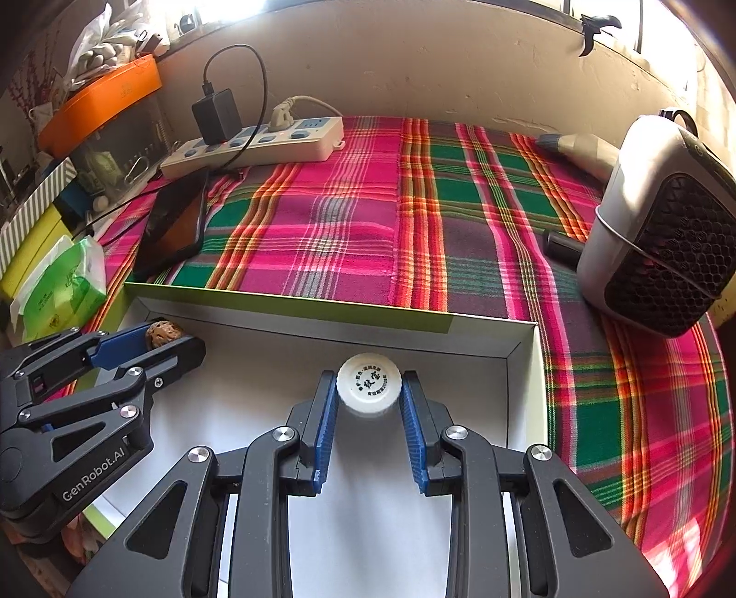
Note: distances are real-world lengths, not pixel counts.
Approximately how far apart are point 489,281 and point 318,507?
153mm

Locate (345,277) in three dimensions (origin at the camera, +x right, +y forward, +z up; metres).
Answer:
(-0.012, 0.168, 0.019)

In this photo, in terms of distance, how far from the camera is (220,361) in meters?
0.140

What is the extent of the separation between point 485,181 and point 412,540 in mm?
268

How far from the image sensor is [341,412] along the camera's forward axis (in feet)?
0.402

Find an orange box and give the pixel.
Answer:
(101, 101)

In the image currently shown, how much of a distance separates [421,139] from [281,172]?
0.522ft

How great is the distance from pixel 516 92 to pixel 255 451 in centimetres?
46.1

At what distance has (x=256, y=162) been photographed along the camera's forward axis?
0.859ft

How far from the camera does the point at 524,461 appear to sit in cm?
6.5

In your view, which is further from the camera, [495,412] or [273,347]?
[273,347]

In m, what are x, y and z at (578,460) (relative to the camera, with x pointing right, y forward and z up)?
(0.107, 0.097, -0.076)

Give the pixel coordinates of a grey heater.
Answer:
[663,229]

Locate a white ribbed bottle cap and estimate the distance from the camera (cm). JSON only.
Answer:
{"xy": [369, 384], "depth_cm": 11.1}

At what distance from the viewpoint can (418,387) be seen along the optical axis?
10.5 cm

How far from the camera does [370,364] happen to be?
116mm

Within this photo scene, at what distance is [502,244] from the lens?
0.570 feet

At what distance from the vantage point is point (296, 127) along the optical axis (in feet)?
0.855

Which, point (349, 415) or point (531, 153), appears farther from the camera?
point (531, 153)

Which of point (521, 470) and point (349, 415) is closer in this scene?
point (521, 470)
